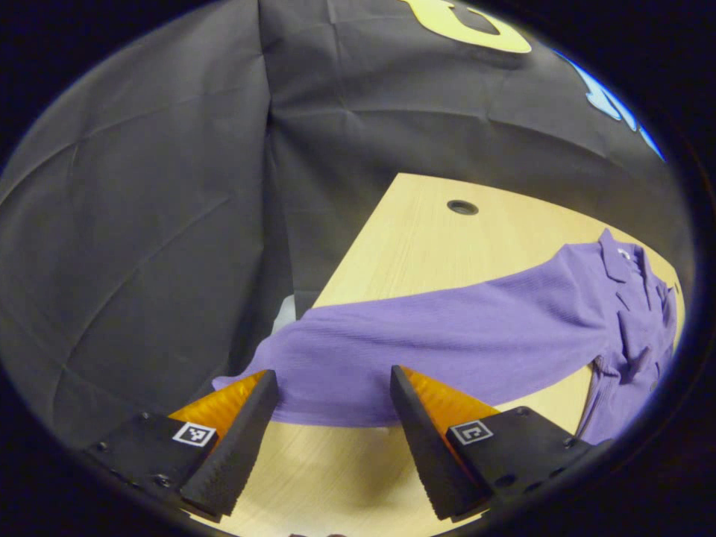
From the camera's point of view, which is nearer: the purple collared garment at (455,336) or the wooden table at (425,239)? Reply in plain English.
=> The purple collared garment is closer to the camera.
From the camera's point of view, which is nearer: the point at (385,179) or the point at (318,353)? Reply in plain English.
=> The point at (318,353) is closer to the camera.
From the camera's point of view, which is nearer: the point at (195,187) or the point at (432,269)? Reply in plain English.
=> The point at (432,269) is closer to the camera.
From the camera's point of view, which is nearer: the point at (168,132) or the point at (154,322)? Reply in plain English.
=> The point at (168,132) is closer to the camera.
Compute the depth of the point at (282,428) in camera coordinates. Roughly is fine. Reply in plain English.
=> It's about 5 inches away.
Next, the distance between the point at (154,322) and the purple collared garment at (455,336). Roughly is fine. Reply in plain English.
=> Straight line: 26 inches.
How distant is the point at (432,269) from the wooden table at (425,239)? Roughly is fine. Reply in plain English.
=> 3 inches or so.
